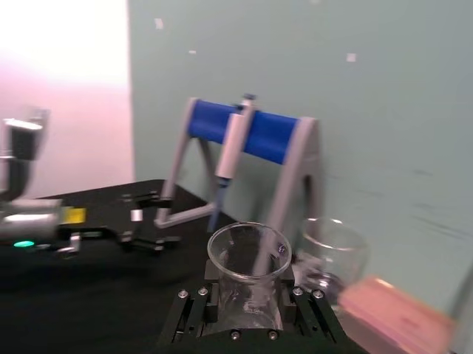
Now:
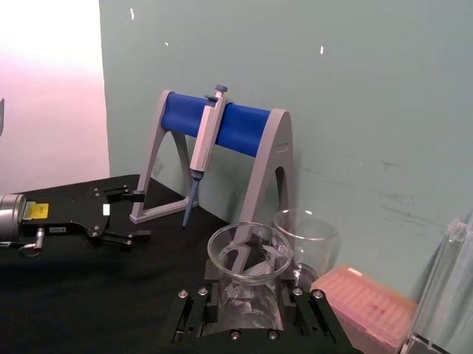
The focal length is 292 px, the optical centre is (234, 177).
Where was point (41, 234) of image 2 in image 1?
[77, 238]
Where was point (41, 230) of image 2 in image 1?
[77, 234]
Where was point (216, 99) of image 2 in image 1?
[244, 107]
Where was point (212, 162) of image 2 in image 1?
[239, 169]
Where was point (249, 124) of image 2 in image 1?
[277, 132]
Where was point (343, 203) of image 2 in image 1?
[372, 212]
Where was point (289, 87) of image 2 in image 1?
[317, 94]
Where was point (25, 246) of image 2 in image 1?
[61, 249]
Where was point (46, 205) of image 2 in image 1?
[81, 210]
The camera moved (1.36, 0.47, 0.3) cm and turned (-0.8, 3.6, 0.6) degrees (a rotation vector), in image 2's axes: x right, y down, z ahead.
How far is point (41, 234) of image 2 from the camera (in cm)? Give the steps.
Match in image 1: (77, 238)
Lens distortion: small
Without the rotation = (77, 238) rotated by (0.8, -3.6, -0.6) degrees = (54, 238)
Shift in x = 54 - 41 = 13 px
Pixels from centre = 54 - 234 = -180 px
Depth = (focal length · move right - pixels from centre · move ahead) / shift = (292 · 1.36 - (-180) · 0.3) / 13 = (397.12 - (-54)) / 13 = 451.12 / 13 = 34.7 cm
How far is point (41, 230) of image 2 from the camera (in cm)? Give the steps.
Match in image 1: (77, 234)
Lens distortion: small
Without the rotation = (77, 234) rotated by (0.8, -3.6, -0.6) degrees = (54, 234)
Shift in x = 54 - 41 = 13 px
Pixels from centre = 54 - 234 = -180 px
Depth = (focal length · move right - pixels from centre · move ahead) / shift = (292 · 1.36 - (-180) · 0.3) / 13 = (397.12 - (-54)) / 13 = 451.12 / 13 = 34.7 cm
